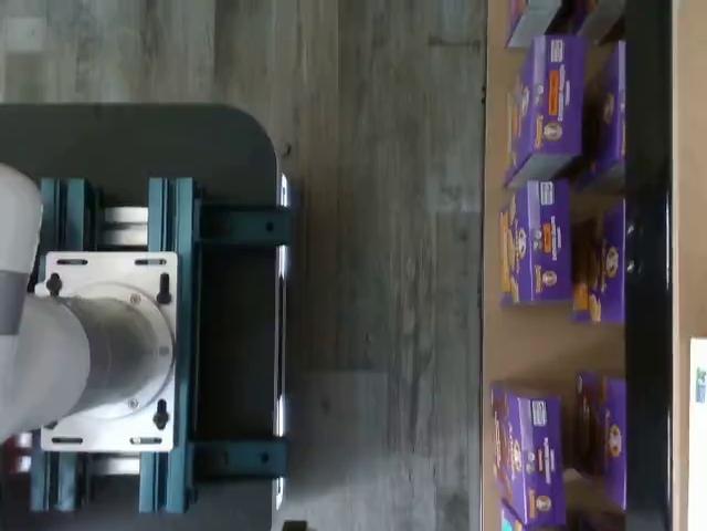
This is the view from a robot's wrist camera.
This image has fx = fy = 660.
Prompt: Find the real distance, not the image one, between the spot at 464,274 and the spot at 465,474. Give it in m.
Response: 0.30 m

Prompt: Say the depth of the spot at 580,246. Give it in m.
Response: 0.89 m

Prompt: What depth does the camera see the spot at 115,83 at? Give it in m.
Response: 1.08 m

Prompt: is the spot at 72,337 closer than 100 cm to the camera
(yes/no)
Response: yes

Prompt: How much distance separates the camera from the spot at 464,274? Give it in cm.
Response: 103 cm

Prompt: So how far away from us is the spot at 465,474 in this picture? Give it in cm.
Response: 100 cm

